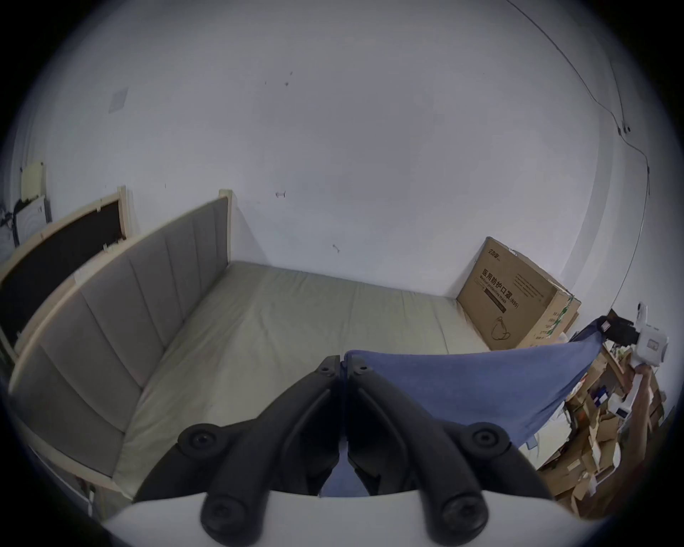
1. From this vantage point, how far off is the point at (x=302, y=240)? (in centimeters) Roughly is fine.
103 centimeters
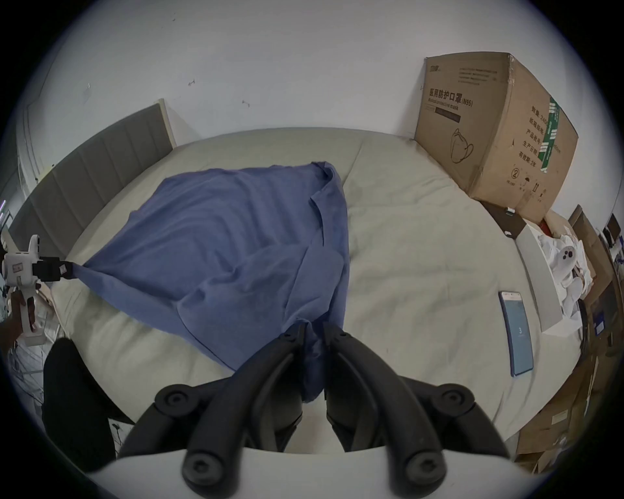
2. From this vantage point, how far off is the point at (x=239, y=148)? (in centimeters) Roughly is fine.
70 centimeters
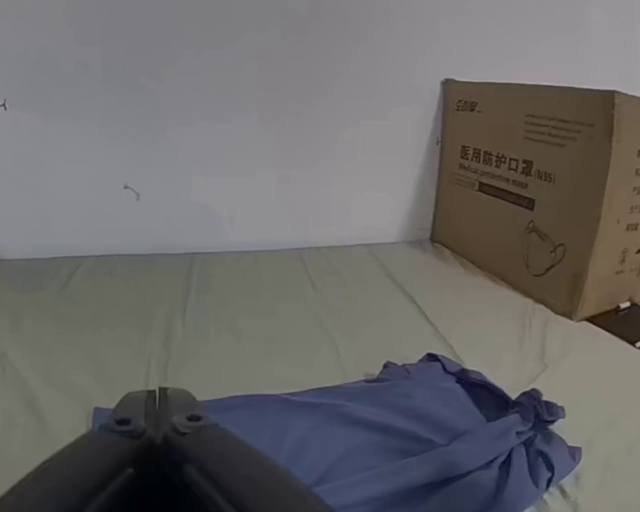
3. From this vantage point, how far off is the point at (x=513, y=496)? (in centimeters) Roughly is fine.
48 centimeters
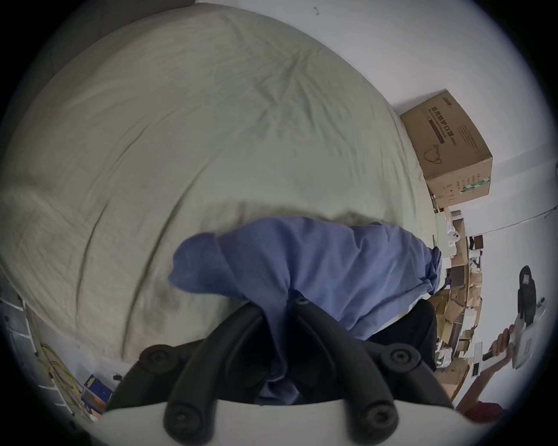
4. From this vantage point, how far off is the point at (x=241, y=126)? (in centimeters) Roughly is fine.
15 centimeters
